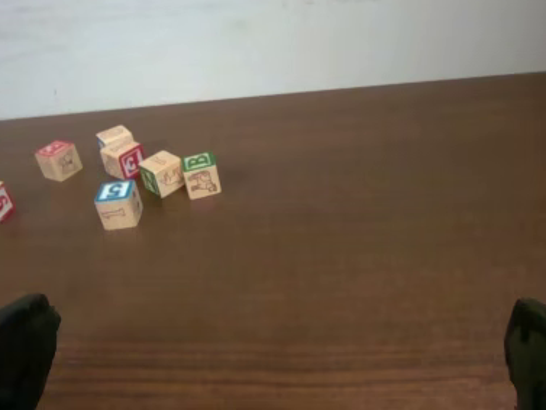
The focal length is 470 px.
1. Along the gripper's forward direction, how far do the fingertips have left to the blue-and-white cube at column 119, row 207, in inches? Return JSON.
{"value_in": 10.6}
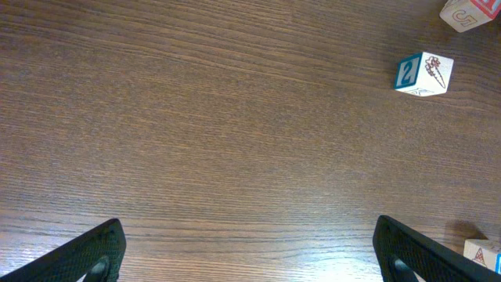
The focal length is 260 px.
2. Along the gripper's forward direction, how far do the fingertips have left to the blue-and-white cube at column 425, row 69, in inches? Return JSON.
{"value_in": 6.0}
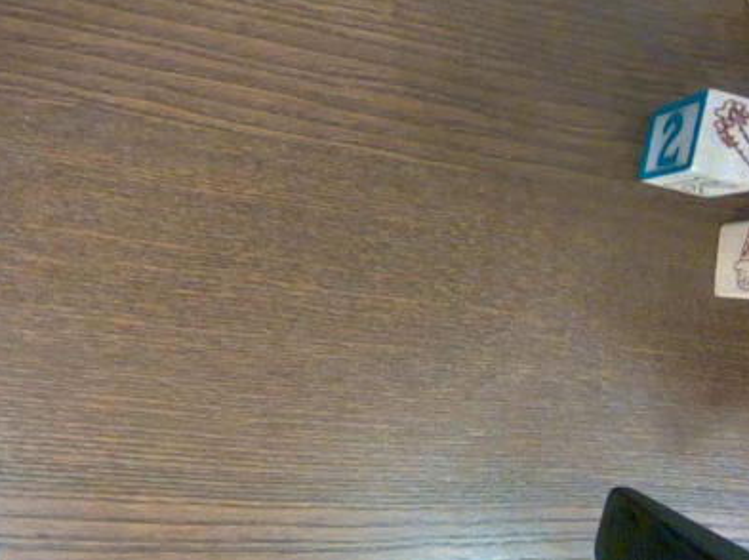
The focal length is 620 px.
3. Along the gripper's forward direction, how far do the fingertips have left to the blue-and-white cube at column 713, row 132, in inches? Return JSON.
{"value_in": 6.1}
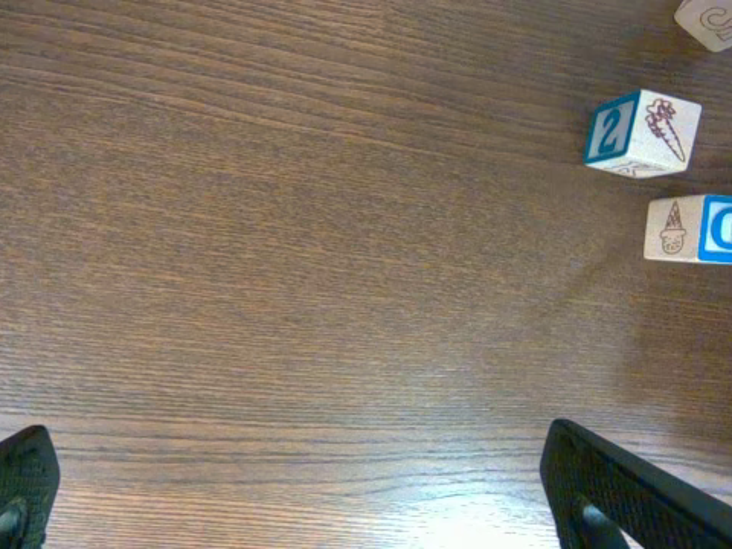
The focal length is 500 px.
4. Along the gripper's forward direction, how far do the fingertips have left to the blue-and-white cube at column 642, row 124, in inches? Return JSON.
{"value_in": 6.0}
